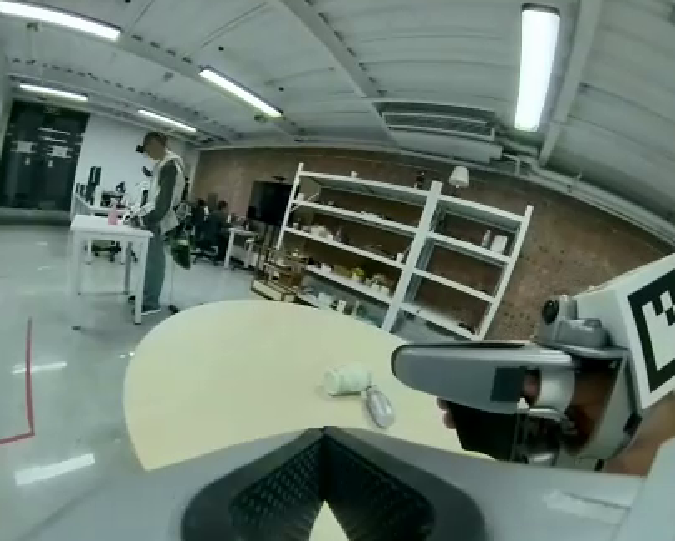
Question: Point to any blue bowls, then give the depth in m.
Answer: Not visible.

Question: At which pixel can you see a person, and how far away, in m?
Answer: (160, 218), 1.7 m

